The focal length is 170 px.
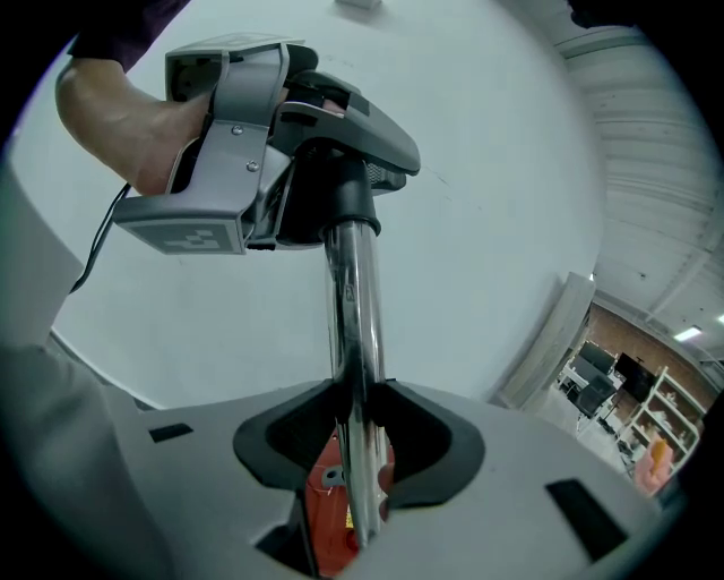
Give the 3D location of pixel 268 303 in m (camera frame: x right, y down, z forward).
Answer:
(-0.148, 0.018, 0.248)

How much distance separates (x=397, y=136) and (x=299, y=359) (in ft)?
1.13

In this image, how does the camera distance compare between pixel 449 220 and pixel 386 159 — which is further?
pixel 449 220

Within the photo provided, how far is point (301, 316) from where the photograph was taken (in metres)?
0.27

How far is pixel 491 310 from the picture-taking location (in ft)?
1.40

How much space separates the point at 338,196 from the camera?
86 mm

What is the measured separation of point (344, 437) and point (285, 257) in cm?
22.5

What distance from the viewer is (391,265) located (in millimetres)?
297

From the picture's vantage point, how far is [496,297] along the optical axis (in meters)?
0.41

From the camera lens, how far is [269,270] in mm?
232

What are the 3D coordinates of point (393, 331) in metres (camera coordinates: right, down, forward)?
(0.063, 0.084, 0.352)

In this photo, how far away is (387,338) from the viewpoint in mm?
355

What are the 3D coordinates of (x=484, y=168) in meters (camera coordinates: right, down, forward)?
(0.257, -0.260, 0.268)

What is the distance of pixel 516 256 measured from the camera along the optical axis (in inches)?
14.85

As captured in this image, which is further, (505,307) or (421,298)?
(505,307)

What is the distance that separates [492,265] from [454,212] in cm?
18.7

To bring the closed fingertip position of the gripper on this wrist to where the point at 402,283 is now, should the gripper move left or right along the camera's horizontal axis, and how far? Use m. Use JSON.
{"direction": "right", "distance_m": 0.081}

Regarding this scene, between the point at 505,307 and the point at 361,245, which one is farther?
the point at 505,307

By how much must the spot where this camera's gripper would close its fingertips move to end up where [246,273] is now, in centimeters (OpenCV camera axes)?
(-16.7, -8.0, 11.7)

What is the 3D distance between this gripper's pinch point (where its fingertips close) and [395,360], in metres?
0.32

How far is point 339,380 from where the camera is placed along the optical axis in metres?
0.10

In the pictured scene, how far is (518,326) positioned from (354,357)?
74.0cm

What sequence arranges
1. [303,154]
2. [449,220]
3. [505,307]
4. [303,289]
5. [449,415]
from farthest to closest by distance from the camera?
1. [505,307]
2. [449,220]
3. [303,289]
4. [303,154]
5. [449,415]

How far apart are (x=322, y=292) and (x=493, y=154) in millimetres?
462

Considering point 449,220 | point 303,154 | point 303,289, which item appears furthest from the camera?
point 449,220

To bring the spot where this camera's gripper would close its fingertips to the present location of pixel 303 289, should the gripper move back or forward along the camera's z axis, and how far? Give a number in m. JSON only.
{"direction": "forward", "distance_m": 0.148}

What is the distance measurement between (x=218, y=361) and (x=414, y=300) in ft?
1.34
